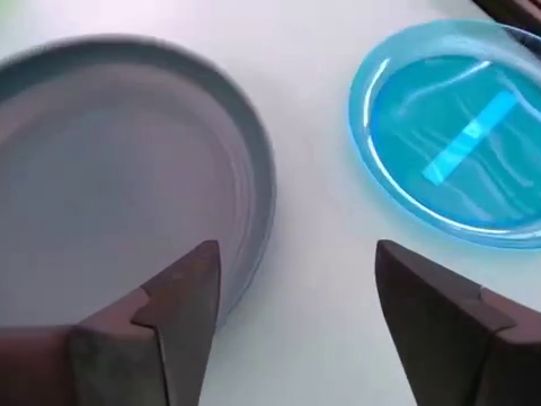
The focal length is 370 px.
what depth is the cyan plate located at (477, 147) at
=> approx. 219 millimeters
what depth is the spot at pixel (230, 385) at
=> approx. 169 millimeters
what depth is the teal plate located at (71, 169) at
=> approx. 212 millimeters
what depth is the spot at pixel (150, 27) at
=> approx. 257 millimeters
